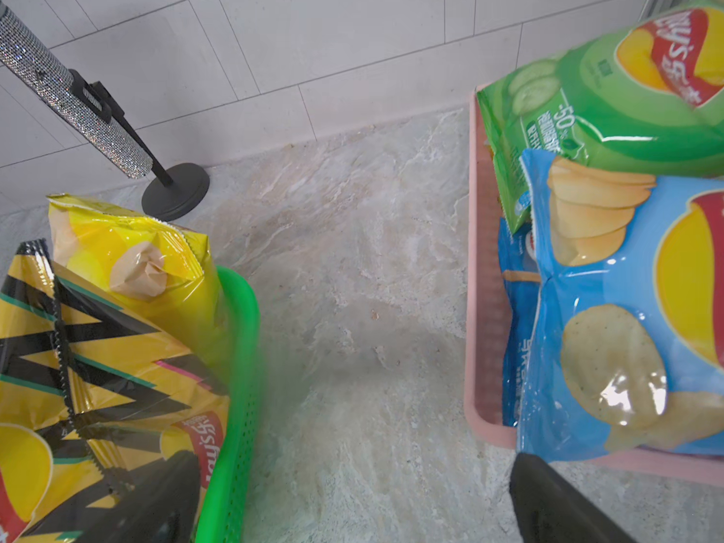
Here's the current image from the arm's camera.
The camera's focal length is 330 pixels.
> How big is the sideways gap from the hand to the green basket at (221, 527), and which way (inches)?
It comes to 3.4 inches left.
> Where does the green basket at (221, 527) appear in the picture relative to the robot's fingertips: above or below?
The green basket at (221, 527) appears below the robot's fingertips in the picture.
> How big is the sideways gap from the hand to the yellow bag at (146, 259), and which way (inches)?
It comes to 5.1 inches left.
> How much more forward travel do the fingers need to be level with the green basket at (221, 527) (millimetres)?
The green basket at (221, 527) is 57 millimetres ahead.
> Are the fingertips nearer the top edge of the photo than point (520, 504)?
Yes.
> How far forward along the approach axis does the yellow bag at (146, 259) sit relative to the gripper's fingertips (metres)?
0.121 metres more.
